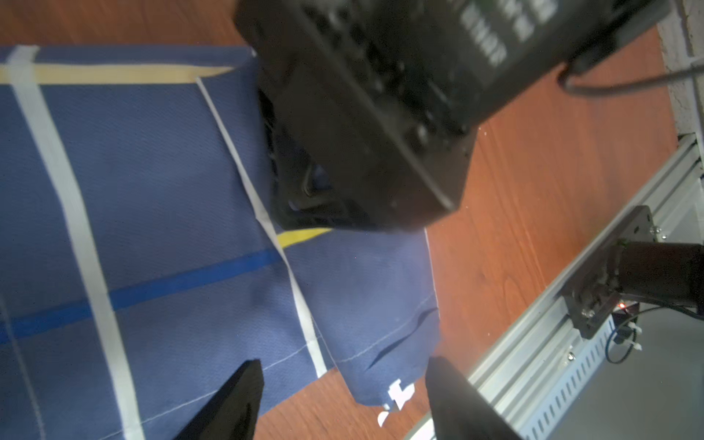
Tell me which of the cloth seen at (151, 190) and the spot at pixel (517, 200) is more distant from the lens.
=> spot at pixel (517, 200)
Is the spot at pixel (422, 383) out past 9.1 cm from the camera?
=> Yep
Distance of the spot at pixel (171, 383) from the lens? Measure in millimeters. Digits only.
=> 142
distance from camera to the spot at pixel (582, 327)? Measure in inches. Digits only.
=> 11
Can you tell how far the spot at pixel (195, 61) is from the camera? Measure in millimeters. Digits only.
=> 140
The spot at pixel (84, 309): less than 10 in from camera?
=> Yep
